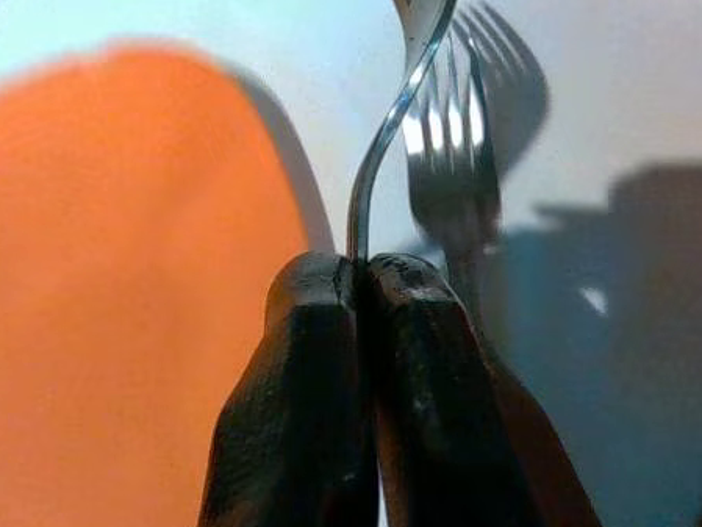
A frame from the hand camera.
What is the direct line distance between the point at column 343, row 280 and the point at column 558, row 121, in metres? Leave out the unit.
0.131
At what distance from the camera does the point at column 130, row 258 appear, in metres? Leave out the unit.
0.185
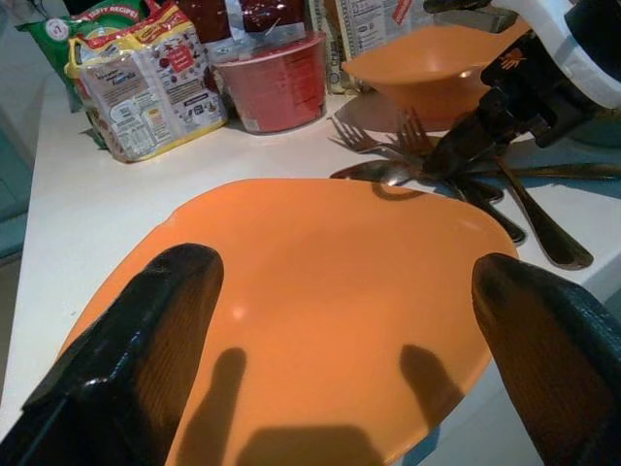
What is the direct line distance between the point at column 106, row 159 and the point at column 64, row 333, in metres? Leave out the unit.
0.330
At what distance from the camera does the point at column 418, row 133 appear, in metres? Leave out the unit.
0.345
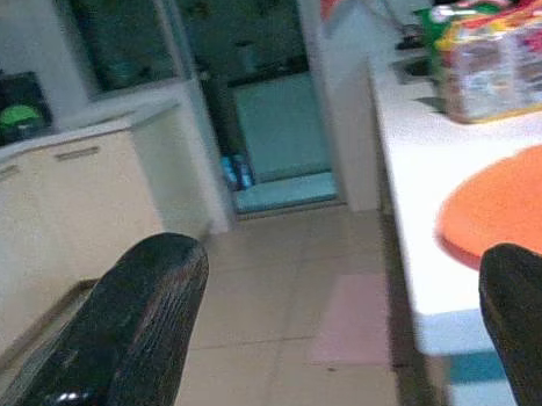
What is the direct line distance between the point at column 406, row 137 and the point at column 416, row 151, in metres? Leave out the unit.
0.079
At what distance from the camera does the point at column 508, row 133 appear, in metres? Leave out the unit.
0.565
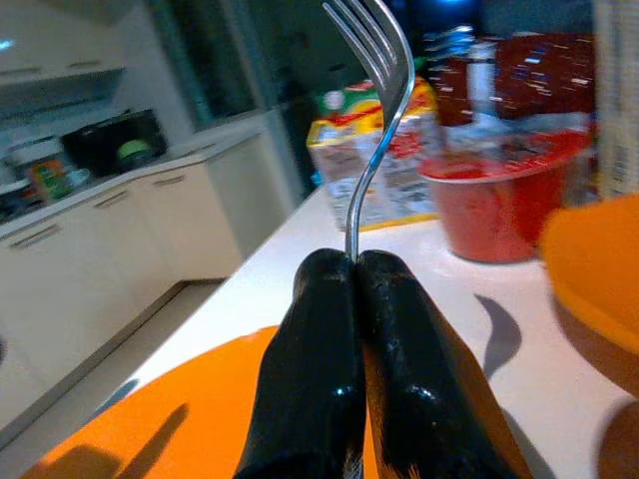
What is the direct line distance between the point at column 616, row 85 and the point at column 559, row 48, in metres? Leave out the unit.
0.079
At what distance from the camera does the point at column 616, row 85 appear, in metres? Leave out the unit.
0.296
